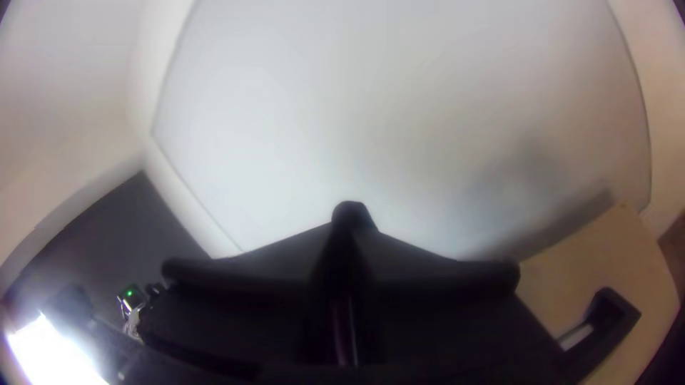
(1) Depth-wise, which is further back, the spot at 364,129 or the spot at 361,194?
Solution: the spot at 361,194
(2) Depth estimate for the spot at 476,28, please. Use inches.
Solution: 16.5 inches
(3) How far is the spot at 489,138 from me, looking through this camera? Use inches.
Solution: 20.7 inches
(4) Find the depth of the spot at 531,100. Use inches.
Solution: 17.3 inches
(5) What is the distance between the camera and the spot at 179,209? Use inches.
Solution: 56.2 inches
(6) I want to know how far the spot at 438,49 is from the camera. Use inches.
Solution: 18.7 inches
